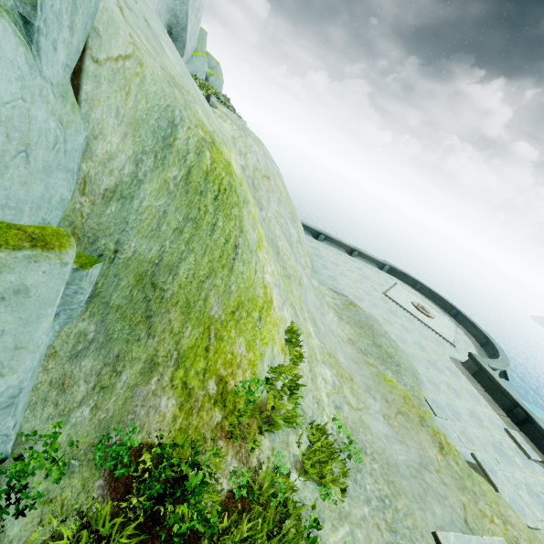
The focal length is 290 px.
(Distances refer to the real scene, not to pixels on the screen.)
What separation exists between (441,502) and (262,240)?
7.79 m

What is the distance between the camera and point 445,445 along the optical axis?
9301 millimetres

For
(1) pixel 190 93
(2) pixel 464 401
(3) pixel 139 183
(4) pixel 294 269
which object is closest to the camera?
(3) pixel 139 183

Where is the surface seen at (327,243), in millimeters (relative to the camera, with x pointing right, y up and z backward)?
(4876, 2459, -25778)

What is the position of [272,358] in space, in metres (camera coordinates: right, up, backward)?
(0.00, -1.78, -5.95)

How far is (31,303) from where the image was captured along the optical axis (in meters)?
2.34

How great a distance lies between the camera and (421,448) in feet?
28.2

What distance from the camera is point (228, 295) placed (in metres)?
4.85

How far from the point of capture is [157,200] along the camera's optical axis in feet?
13.0

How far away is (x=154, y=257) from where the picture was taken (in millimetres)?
4028

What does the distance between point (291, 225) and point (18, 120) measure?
14750 millimetres

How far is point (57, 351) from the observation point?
3.60 metres

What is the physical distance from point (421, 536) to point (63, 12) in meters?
10.0

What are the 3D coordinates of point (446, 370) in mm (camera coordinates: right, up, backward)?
(9332, -5297, -15783)

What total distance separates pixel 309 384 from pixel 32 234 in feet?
21.3

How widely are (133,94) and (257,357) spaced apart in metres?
4.48

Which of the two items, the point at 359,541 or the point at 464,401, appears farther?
the point at 464,401

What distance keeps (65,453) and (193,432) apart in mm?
1644

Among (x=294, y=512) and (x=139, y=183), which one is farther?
(x=294, y=512)

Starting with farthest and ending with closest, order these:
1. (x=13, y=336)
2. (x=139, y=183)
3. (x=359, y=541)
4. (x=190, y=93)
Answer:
(x=359, y=541) > (x=190, y=93) > (x=139, y=183) > (x=13, y=336)

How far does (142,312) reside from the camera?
4031 mm

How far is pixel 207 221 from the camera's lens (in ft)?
14.1

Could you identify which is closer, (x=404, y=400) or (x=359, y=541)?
(x=359, y=541)
